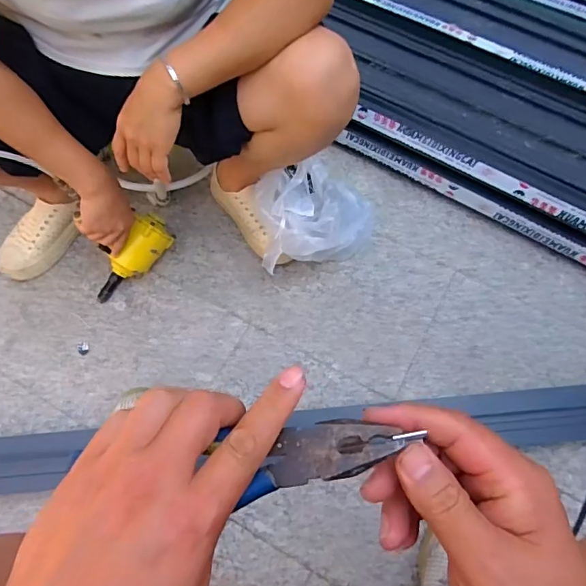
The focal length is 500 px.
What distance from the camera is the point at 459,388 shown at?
88.5 cm

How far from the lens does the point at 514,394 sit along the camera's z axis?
2.883 feet

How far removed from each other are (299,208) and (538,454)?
1.977ft

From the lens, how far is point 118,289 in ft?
3.13

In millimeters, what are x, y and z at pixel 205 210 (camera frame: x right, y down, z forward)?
(-182, -171, 1043)

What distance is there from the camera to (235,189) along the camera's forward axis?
0.95 meters

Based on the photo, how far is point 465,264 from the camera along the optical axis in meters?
0.99

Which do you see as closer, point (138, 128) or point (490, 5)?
point (138, 128)

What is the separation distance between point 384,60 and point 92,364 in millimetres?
972

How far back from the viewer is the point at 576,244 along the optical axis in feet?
3.15

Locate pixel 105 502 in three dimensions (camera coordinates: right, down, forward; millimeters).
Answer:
(-90, 101, 241)

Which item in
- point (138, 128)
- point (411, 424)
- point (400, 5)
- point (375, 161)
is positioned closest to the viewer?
point (411, 424)

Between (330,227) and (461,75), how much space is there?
0.60 meters

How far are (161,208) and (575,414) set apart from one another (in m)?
0.88

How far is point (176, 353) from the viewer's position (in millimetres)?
903

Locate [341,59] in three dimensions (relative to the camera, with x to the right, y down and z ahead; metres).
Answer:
(0.061, -0.293, 0.629)

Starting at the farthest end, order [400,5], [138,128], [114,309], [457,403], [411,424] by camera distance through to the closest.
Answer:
[400,5] → [114,309] → [457,403] → [138,128] → [411,424]

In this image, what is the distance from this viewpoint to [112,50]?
719 millimetres

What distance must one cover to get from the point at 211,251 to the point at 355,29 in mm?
702

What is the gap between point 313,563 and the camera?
2.497 feet

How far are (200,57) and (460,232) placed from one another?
2.115 ft

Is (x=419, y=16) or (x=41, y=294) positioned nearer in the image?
(x=41, y=294)

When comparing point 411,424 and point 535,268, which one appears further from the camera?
point 535,268
